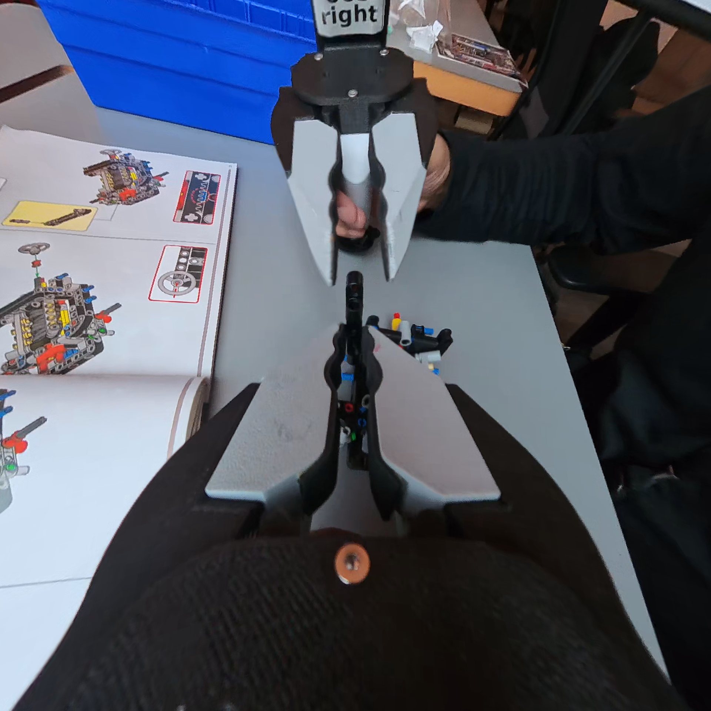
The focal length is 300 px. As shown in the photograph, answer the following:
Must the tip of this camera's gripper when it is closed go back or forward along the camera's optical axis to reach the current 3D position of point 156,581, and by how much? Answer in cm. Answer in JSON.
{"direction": "back", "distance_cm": 10.1}

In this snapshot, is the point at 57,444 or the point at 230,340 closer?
the point at 57,444

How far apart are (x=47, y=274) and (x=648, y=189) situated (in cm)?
50.3

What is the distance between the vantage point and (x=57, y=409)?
0.454 ft

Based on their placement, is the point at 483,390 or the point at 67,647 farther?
the point at 483,390

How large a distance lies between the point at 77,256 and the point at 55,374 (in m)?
0.107

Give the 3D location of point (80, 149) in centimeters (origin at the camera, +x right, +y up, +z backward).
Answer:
(-25.6, 19.1, -27.7)

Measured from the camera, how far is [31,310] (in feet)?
0.607

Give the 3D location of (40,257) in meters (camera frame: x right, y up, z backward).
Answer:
(-0.219, 0.068, -0.207)

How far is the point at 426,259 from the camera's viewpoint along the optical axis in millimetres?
301

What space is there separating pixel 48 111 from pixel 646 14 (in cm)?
86.0

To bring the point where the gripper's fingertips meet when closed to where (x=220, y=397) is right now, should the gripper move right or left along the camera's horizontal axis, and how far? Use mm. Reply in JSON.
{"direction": "left", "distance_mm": 84}

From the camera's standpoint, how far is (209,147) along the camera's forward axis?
13.05 inches

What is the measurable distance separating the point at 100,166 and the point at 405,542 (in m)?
0.385

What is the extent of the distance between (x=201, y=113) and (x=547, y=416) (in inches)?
18.08

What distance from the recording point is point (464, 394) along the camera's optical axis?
0.091 metres

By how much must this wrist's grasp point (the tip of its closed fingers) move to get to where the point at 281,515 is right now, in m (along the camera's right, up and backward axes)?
(-0.015, -0.047, 0.092)

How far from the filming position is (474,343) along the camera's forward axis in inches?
9.96

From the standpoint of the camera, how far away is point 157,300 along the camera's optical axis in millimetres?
208

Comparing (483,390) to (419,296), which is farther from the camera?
(419,296)

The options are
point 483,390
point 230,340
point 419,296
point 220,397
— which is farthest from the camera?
point 419,296

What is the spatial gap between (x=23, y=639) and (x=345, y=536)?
127 millimetres

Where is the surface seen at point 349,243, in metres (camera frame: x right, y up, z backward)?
(-0.006, 0.102, -0.273)

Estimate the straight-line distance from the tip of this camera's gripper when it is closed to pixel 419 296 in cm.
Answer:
13.7

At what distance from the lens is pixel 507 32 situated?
6.735 ft

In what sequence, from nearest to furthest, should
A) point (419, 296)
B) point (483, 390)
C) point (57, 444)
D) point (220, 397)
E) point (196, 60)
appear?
point (57, 444) → point (220, 397) → point (483, 390) → point (419, 296) → point (196, 60)

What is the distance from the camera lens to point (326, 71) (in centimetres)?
17.7
